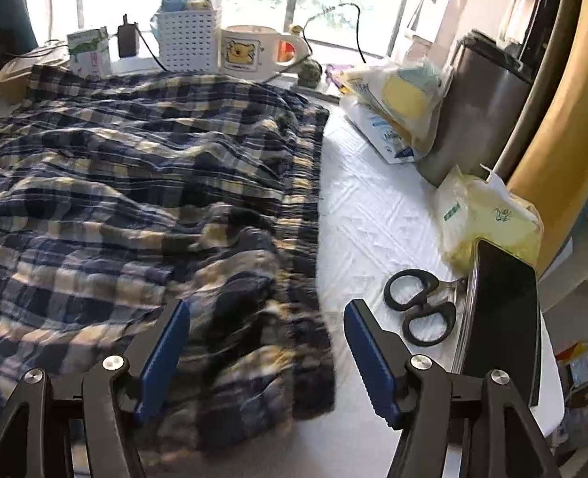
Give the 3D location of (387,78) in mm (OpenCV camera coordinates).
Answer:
(101, -164, 258)

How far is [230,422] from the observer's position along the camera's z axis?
10.0cm

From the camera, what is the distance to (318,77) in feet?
1.260

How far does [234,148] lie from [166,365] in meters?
0.187

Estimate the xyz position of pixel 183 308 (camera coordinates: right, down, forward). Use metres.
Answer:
(-0.042, 0.027, 0.105)

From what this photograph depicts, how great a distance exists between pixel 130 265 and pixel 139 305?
2.8cm

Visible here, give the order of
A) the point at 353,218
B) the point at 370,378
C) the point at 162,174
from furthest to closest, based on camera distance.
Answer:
the point at 353,218
the point at 162,174
the point at 370,378

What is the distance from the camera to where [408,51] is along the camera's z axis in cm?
156.9

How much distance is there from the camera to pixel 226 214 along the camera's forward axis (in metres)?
0.177

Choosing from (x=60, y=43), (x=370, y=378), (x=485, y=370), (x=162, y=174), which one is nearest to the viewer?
(x=370, y=378)

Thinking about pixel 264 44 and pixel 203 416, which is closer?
pixel 203 416

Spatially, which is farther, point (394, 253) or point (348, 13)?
point (348, 13)

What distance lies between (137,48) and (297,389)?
22.35 inches

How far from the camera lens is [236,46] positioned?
0.367 meters

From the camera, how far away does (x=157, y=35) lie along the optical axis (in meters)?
0.329

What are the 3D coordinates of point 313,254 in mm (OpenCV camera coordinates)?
(13, 9, 181)

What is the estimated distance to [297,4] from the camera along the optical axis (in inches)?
56.94

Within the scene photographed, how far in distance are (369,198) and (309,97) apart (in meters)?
0.217

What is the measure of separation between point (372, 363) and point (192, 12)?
46.3cm

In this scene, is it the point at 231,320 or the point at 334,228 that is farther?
the point at 334,228

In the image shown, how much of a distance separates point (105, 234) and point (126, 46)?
436 mm

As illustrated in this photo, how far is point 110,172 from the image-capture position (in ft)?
0.658

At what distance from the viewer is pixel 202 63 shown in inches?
14.90
